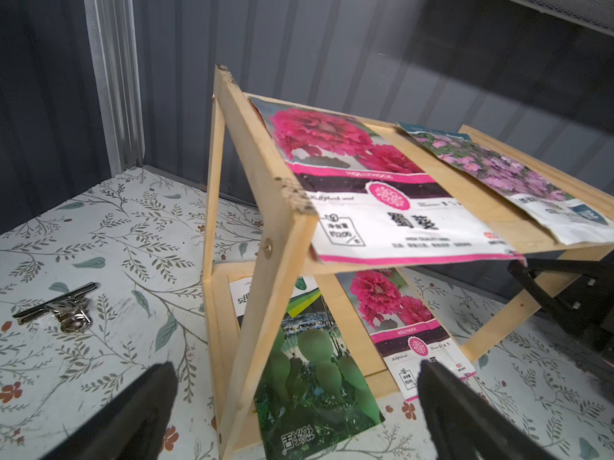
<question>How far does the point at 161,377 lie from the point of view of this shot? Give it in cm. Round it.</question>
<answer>~8 centimetres</answer>
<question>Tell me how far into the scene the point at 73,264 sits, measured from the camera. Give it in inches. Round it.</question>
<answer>~11 inches</answer>
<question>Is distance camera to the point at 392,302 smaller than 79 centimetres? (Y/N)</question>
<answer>Y</answer>
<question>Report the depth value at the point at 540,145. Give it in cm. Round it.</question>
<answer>~39 centimetres</answer>
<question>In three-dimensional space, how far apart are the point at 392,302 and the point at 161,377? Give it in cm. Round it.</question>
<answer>~32 centimetres</answer>
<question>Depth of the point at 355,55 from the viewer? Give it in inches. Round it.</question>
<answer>~14 inches</answer>
